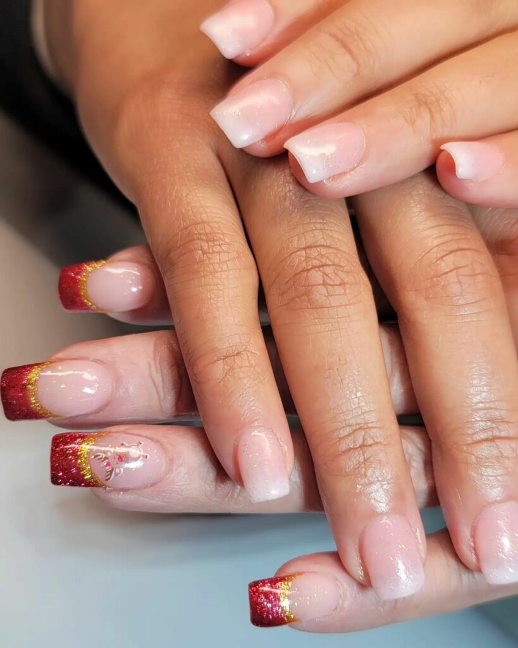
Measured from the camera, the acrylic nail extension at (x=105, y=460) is 6 inches away.
